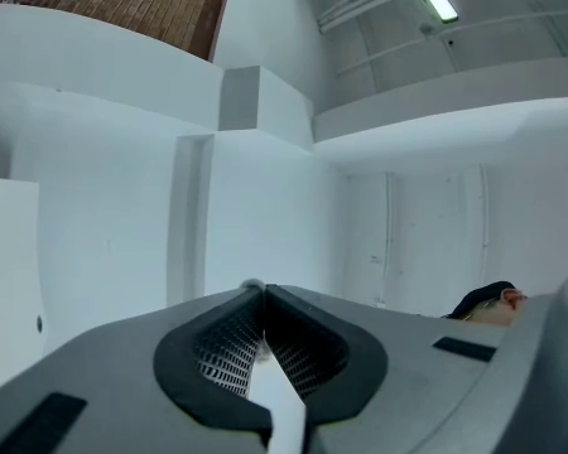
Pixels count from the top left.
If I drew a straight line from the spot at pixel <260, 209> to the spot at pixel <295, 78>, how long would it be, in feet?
4.2 feet.
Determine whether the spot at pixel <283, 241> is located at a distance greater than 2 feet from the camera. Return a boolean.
True
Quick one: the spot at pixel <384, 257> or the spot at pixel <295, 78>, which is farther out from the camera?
The spot at pixel <384, 257>.
